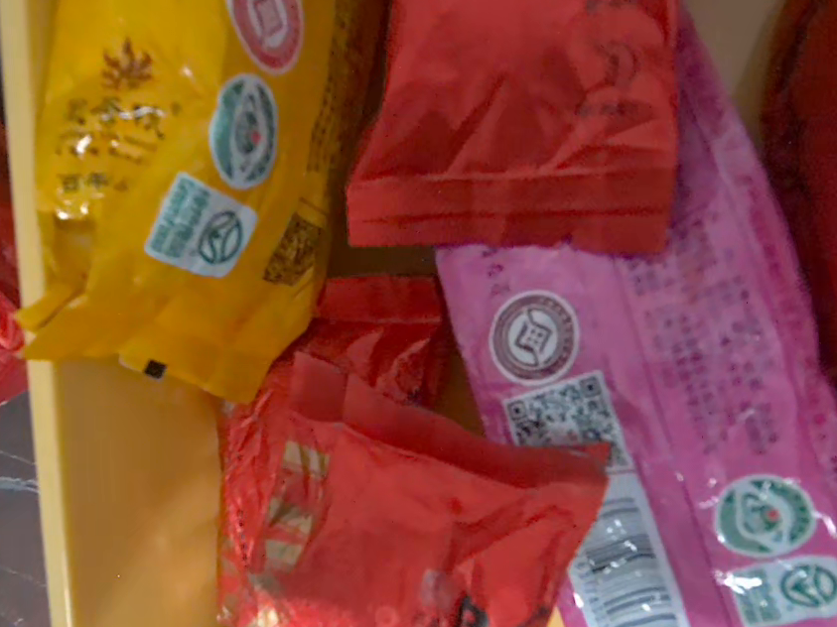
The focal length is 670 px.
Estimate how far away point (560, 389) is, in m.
0.115
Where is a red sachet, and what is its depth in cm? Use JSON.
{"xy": [425, 530], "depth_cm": 10.9}
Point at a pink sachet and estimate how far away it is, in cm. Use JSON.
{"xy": [736, 612], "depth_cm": 11.3}
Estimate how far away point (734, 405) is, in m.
0.105
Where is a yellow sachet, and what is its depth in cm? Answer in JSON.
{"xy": [219, 0], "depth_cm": 9.2}
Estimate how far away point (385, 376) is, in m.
0.135
